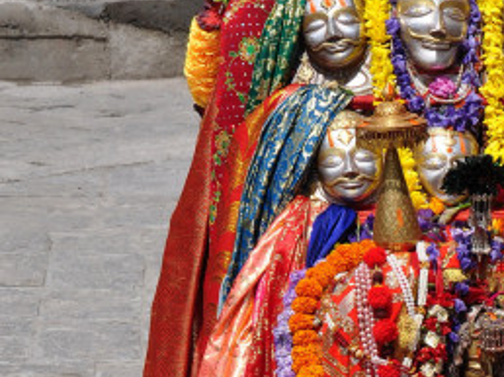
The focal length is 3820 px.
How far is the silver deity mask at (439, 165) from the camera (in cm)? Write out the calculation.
Endpoints: (463, 132), (431, 199)
Actual span ≈ 19.6 cm
Span in the image = √((463 - 431)² + (199 - 132)²) = 74 px
Depth = focal length · actual span / span in the image = 3820 · 19.6 / 74 = 1011.8 cm
